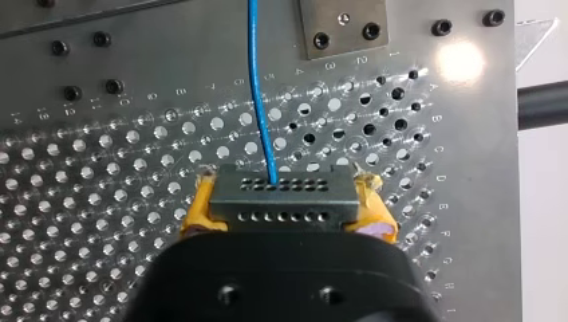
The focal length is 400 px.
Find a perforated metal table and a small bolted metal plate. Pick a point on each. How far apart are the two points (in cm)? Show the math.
Perforated metal table: at (101, 201), depth ≈ 29.5 cm
Small bolted metal plate: at (344, 27), depth ≈ 25.5 cm
Offset across the image ≈ 20.5 cm
Depth offset = 29.5 - 25.5 = 4.0 cm
Straight-line distance = √(offset across the image² + depth offset²) = √(20.5² + 4.0²) = 20.9 cm
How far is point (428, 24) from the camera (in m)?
0.257
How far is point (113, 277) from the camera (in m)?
0.308
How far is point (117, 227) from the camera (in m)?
0.298
